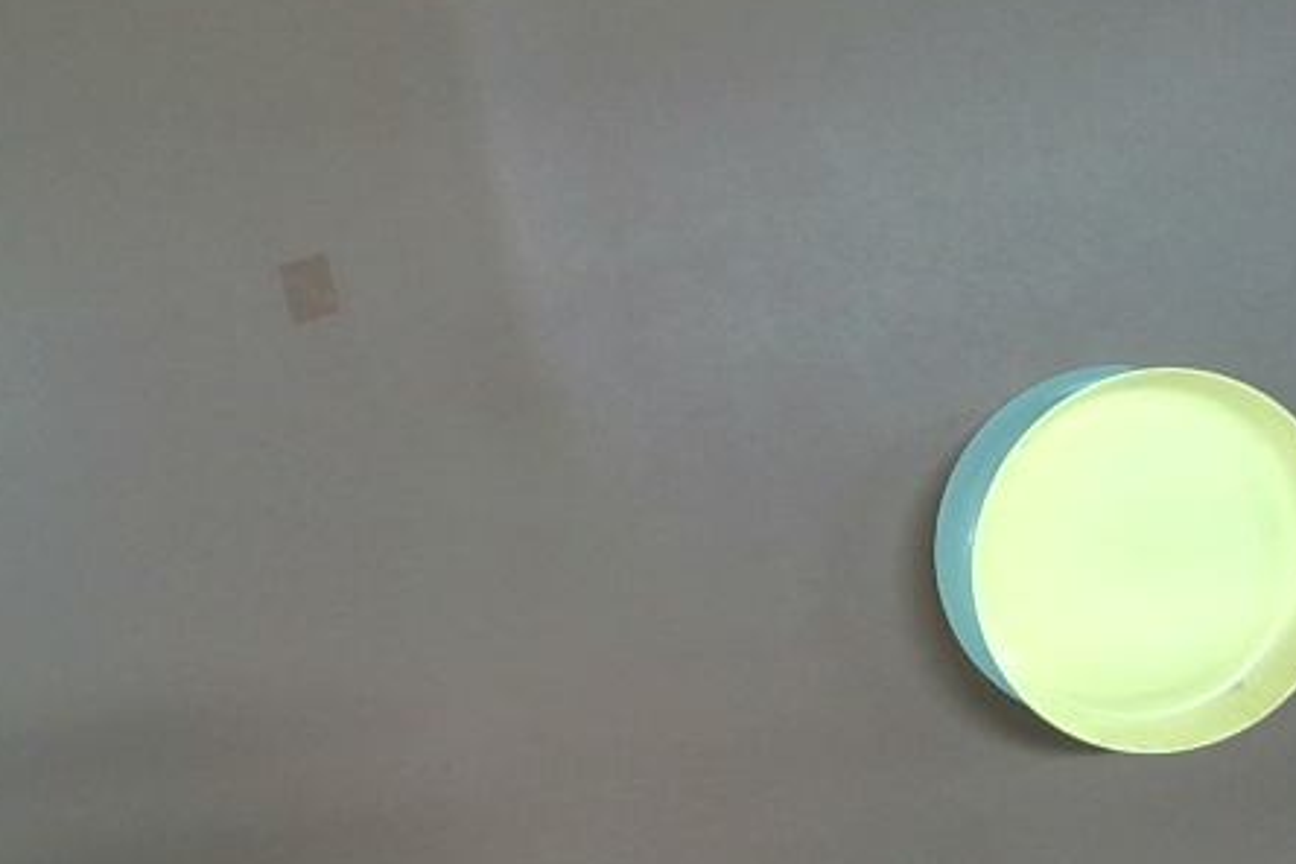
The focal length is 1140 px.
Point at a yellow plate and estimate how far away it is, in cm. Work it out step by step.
Pixel: (1166, 523)
Edge pixels: (1161, 369), (1161, 751)
Size in the image = 751 - 369 = 382 px
True size: about 18.6 cm
Depth = focal length * true size / size in the image = 1140 * 18.6 / 382 = 55.5 cm
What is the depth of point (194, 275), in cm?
55.1
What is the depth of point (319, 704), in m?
0.57
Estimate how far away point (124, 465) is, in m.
0.56
